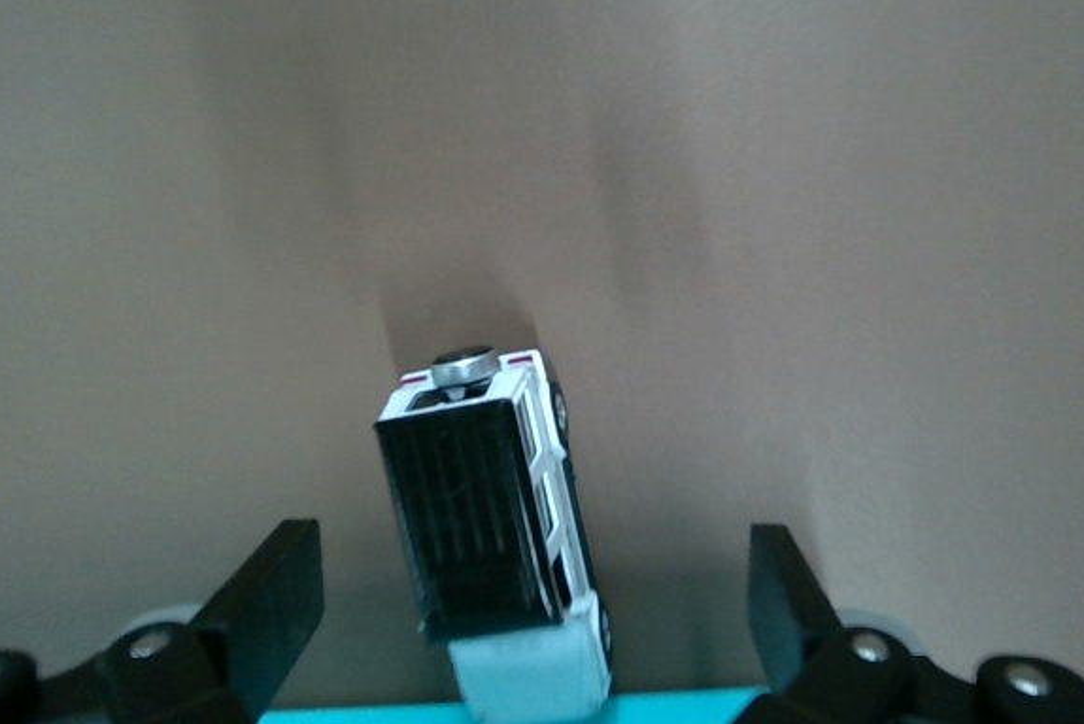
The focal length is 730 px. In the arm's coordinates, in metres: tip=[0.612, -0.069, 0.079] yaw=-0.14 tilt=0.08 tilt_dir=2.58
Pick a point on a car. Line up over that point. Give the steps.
Car: at (474, 426)
Spot straight below the gripper: (566, 455)
Error right in the image ≈ -0.020 m
Error up in the image ≈ 0.018 m
Image right, in the arm's axes = (cos(yaw), sin(yaw)) = (cos(-0.14), sin(-0.14)) = (0.990, -0.140)
Image up, in the arm's axes = (-sin(yaw), cos(yaw)) = (0.140, 0.990)
Move = error right * image right + error up * image up = -0.020 * (0.990, -0.140) + 0.018 * (0.140, 0.990) = (-0.017, 0.021) m
Target = tip + move = (0.612, -0.069) + (-0.017, 0.021) = (0.595, -0.048) m
Distance to move = sqrt((-0.017)^2 + 0.021^2) = 0.027 m
Lined up to begin with (within 0.02 m)? 0.027 >= 0.02, so no
